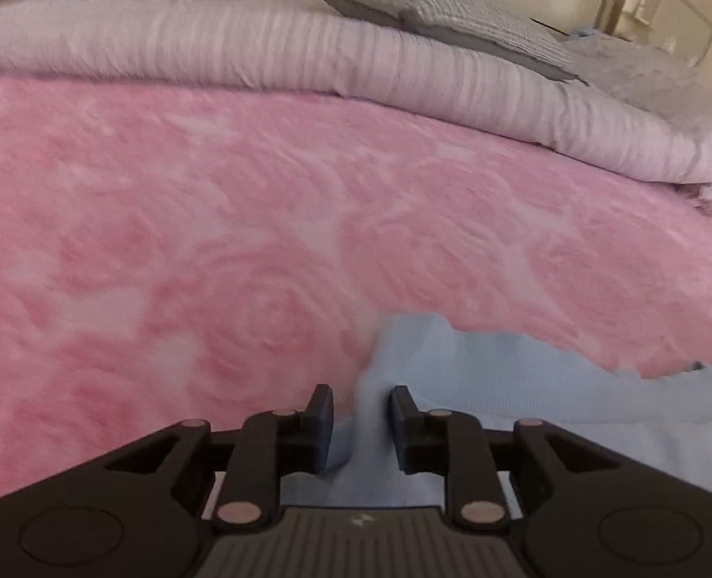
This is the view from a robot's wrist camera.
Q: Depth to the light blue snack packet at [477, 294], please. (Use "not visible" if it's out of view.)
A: not visible
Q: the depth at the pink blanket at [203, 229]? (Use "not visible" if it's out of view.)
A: 25.5 centimetres
